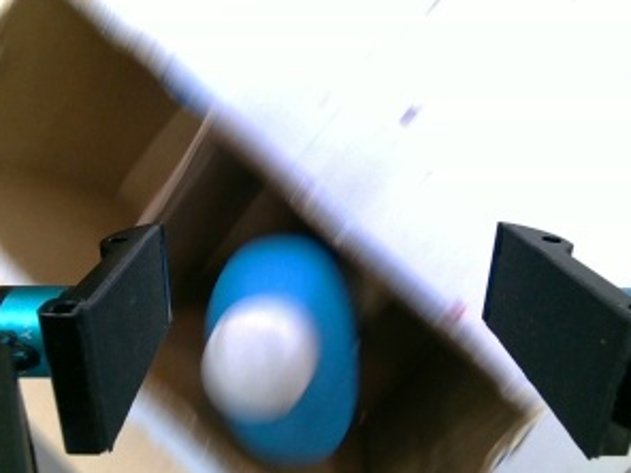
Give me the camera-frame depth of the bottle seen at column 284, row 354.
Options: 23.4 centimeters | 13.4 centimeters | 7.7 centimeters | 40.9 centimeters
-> 13.4 centimeters
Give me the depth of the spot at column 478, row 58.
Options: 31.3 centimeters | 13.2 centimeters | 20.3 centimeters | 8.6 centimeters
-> 31.3 centimeters
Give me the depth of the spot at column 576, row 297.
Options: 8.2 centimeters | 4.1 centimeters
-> 8.2 centimeters
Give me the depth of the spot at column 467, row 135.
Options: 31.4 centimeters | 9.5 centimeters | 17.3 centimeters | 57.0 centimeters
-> 31.4 centimeters
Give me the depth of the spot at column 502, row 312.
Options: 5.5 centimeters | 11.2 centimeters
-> 11.2 centimeters
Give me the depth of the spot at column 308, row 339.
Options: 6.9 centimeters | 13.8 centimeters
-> 13.8 centimeters
